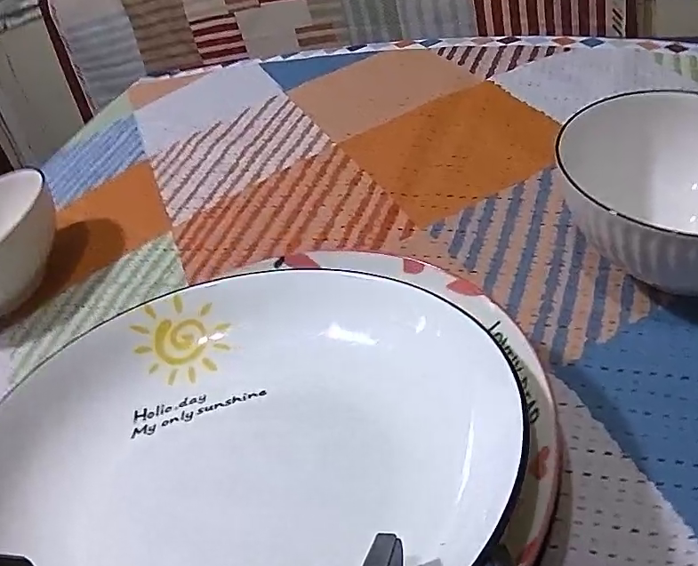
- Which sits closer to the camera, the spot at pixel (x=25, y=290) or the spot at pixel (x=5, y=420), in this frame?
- The spot at pixel (x=5, y=420).
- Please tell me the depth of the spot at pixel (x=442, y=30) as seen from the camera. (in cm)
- Roughly 123.7 cm.
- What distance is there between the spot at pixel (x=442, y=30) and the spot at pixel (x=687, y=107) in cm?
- Roughly 103.7 cm.
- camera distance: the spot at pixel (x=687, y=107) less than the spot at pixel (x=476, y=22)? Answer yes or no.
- Yes.
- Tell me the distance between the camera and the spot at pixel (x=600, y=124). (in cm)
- Roughly 29.0 cm.
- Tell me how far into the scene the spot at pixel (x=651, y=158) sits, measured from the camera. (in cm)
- Roughly 29.6 cm.
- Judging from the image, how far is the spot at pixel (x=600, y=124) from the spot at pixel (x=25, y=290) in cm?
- Roughly 34.7 cm.
